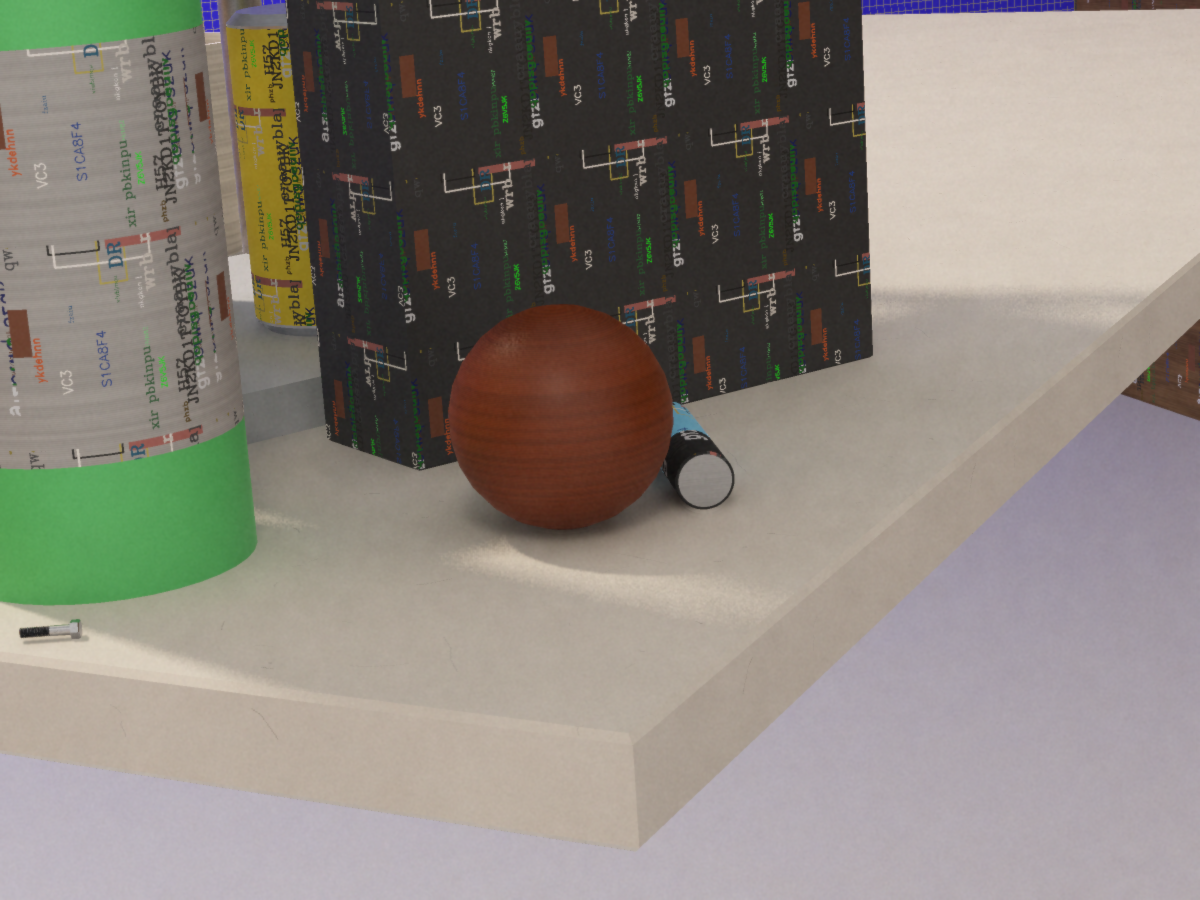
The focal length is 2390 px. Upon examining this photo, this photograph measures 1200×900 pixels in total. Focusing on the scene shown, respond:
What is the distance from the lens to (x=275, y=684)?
0.601 m

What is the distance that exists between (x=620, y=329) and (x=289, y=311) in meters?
0.247

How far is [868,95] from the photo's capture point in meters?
1.641

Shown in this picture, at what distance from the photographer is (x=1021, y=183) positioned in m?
1.255

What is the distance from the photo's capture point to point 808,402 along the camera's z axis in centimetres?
84.0

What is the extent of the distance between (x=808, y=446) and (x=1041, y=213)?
0.426 metres

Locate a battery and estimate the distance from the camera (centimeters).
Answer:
(696, 463), 71.9 centimeters

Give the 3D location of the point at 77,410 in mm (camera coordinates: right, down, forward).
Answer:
(-144, -11, 658)

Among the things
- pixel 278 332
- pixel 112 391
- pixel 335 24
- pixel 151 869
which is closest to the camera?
pixel 112 391

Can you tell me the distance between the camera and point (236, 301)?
0.988 meters

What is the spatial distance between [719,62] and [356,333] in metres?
0.159

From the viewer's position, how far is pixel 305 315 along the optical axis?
0.906 m

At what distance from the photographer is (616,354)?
68.5 cm

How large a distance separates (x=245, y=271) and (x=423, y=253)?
0.299m

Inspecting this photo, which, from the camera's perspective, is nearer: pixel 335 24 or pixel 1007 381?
pixel 335 24

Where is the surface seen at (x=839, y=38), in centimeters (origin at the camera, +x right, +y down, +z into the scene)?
(8.6, -14.9, 86.1)

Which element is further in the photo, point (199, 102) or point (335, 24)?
point (335, 24)

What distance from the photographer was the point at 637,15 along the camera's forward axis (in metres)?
0.805

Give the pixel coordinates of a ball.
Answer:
[560, 416]
